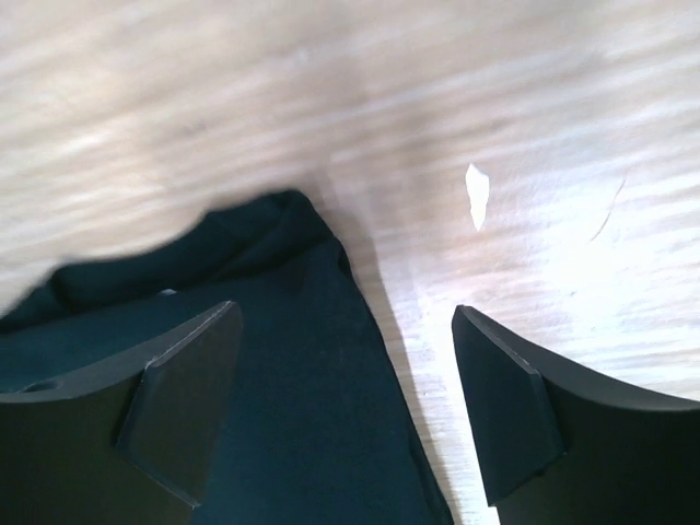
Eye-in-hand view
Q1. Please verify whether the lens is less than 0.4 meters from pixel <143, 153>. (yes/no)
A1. Yes.

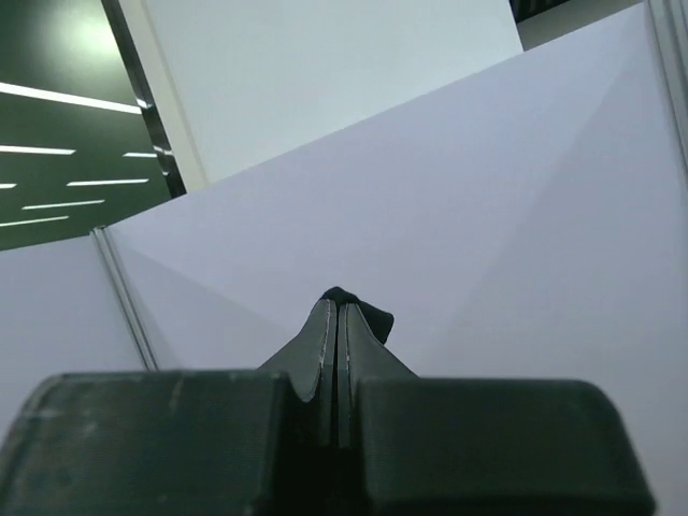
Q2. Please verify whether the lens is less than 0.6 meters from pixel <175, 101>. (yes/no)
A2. No.

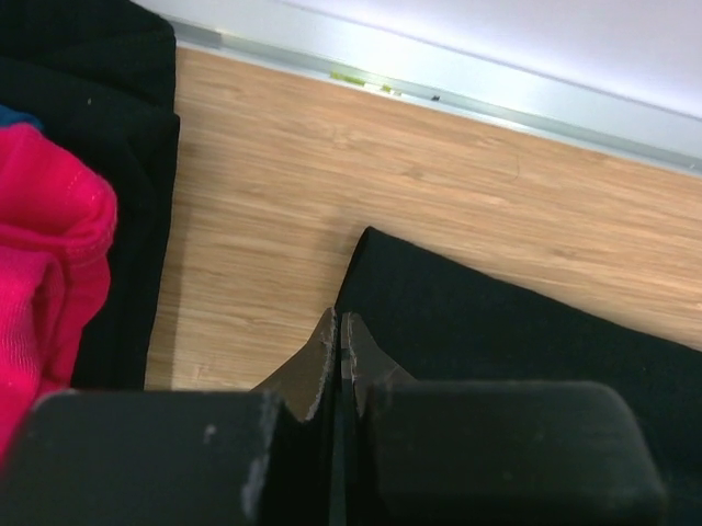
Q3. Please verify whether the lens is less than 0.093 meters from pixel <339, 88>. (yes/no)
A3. No.

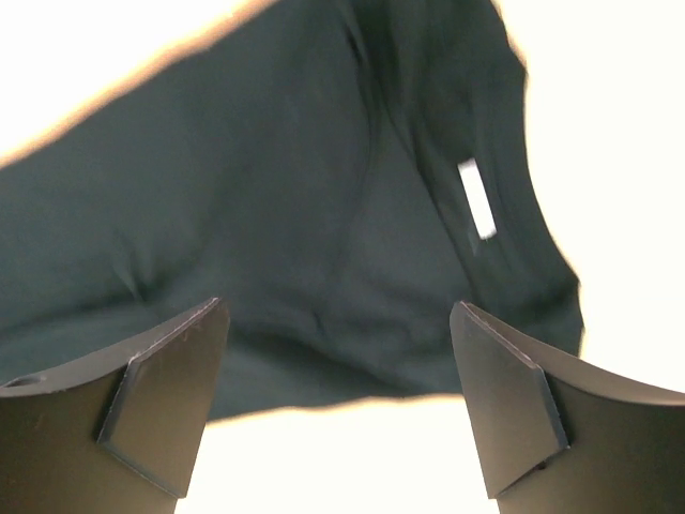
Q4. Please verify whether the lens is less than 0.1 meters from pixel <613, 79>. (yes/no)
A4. No.

